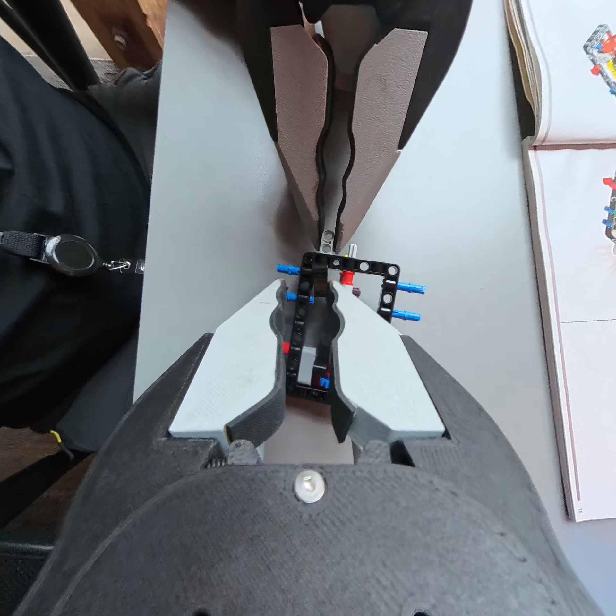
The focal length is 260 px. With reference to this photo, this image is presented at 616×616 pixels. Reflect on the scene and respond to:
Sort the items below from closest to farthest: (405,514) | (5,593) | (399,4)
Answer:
(405,514) → (399,4) → (5,593)

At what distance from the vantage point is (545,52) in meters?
0.188

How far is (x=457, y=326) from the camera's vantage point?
186 mm

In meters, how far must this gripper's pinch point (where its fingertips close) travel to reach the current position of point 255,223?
0.069

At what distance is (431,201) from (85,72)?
1.615ft

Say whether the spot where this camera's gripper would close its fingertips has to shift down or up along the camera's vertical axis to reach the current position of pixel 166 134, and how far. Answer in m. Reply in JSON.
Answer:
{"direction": "up", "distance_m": 0.113}

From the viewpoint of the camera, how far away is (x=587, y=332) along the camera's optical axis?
18.2cm

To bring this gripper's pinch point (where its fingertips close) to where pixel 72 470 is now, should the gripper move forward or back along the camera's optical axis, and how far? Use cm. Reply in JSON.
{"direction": "forward", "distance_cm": 66.5}

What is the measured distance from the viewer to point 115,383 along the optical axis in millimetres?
274

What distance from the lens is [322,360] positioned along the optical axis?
6.06 inches

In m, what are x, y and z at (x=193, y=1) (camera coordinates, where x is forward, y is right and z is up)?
(0.197, -0.087, 0.234)

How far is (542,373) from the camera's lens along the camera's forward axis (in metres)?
0.185

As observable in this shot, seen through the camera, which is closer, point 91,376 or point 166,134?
point 166,134

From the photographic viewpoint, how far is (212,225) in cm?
18.6

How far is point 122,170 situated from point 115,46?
938 millimetres

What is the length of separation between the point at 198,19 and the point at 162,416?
283mm

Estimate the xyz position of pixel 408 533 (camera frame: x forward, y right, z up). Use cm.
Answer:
(4.4, 1.7, -3.8)

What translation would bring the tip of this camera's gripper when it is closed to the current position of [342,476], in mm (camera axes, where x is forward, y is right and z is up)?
(-102, 7, -47)

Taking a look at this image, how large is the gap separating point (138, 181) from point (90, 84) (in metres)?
0.251

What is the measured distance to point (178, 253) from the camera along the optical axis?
18.4 cm

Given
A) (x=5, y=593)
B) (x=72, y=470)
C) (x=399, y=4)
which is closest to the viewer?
(x=399, y=4)

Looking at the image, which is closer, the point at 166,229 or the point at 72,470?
the point at 166,229

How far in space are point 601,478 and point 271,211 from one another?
0.965 ft

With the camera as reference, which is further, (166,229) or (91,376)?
(91,376)

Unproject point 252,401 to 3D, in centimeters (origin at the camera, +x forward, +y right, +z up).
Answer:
(7.0, -1.5, -2.5)

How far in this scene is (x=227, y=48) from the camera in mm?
196

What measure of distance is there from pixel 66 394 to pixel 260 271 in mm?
250
